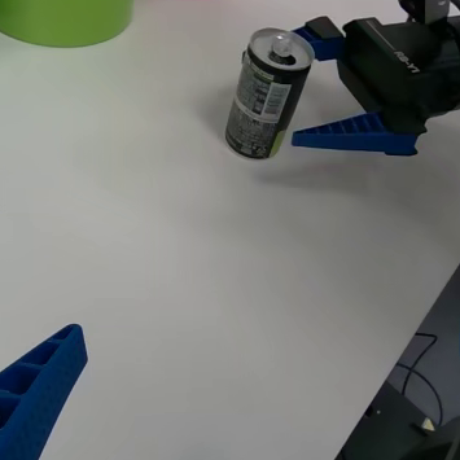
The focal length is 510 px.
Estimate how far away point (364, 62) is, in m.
0.415
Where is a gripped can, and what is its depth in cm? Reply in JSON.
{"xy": [274, 74], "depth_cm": 38.6}
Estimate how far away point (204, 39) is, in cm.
54.9
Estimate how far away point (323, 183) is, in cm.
45.8
